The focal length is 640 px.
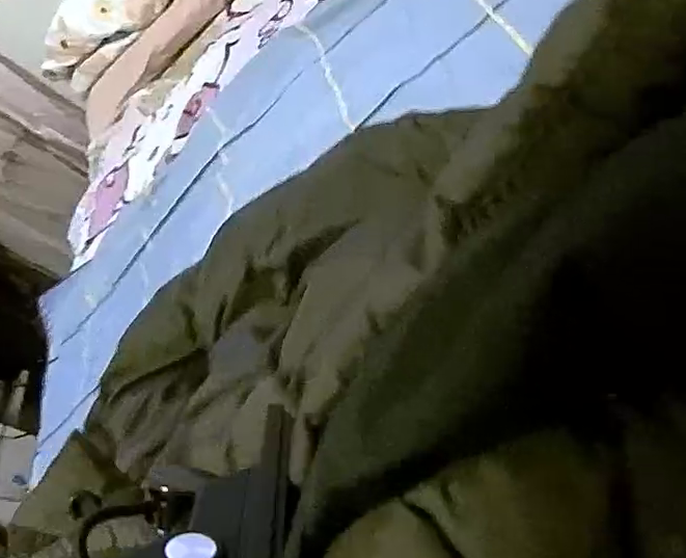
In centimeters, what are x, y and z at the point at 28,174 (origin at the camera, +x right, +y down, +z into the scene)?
(-83.0, -27.5, 153.8)

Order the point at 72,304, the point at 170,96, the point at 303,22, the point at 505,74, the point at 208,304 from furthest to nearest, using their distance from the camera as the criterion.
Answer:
the point at 170,96 > the point at 72,304 > the point at 303,22 > the point at 505,74 > the point at 208,304

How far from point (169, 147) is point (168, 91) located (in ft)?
0.741

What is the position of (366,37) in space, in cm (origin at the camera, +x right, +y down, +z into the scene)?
(2.4, -23.4, 59.6)

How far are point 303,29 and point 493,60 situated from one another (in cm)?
32.5

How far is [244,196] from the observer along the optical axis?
62.8 centimetres

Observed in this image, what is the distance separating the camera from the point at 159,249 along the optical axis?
28.88 inches

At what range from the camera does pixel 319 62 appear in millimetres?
641

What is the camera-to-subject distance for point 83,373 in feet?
2.479

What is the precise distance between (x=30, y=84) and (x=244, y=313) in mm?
1487

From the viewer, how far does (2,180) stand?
5.040ft

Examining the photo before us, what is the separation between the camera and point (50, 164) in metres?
1.552

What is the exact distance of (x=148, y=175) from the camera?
91.2 cm

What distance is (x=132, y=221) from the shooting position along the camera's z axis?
842 millimetres

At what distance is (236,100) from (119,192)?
34.6cm

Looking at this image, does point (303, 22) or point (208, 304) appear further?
point (303, 22)

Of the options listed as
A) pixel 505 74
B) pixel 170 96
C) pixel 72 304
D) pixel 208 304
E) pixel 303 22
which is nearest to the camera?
pixel 208 304

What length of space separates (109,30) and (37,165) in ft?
2.014

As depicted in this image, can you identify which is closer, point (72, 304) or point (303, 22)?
point (303, 22)

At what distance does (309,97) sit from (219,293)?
1.154 feet

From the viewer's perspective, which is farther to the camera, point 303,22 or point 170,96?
point 170,96

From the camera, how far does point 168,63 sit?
1113 mm

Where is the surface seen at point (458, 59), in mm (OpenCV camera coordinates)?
(90, -169, 473)
